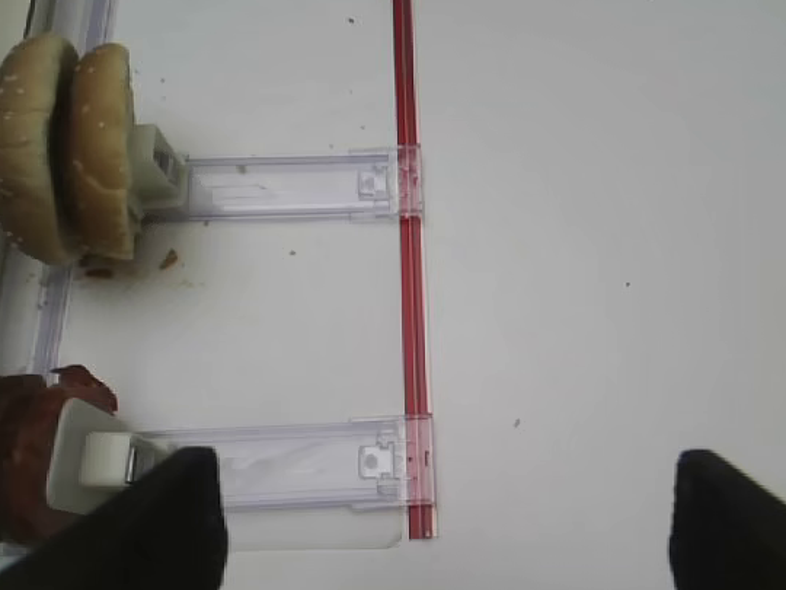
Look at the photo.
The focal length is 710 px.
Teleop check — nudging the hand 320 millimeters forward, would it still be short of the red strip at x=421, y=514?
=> Nope.
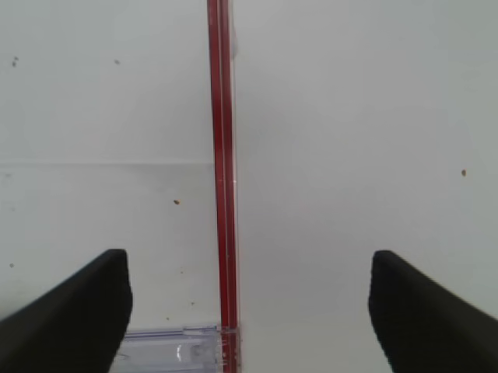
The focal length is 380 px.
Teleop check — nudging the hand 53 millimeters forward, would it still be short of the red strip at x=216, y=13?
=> Yep.
